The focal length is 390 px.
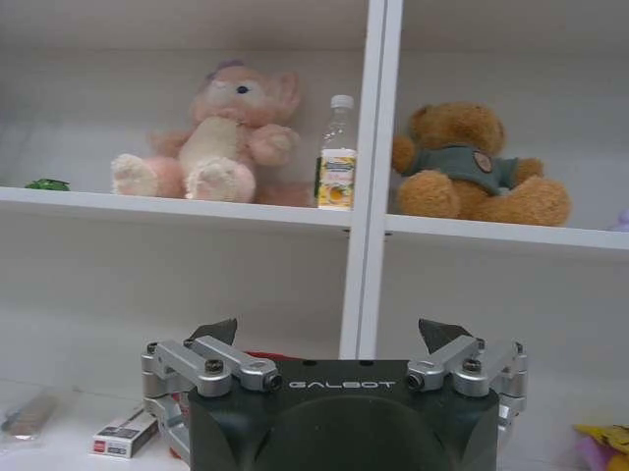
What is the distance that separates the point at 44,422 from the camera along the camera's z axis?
569 mm

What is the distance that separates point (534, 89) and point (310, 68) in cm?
38.5

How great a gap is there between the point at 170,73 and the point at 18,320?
567mm

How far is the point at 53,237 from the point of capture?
74.8 cm

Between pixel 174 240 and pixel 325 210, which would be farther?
pixel 174 240

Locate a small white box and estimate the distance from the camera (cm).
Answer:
(123,432), 53.3 cm

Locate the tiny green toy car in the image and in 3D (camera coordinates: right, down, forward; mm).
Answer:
(44,183), at (-376, -80, 544)

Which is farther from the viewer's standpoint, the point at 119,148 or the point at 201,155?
the point at 119,148

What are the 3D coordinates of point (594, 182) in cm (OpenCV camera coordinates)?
(46.3, -9.3, 61.7)

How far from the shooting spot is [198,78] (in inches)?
28.60

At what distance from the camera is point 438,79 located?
660mm

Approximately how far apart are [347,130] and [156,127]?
0.396 m

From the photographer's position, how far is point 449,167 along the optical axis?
0.530 m

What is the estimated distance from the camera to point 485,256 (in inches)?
24.98

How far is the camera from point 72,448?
521 millimetres

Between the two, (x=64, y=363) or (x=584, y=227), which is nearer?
(x=584, y=227)

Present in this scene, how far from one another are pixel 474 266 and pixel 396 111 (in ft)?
0.967

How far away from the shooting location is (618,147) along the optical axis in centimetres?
61.5

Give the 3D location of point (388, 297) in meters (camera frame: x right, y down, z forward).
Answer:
(0.135, 0.100, 0.653)
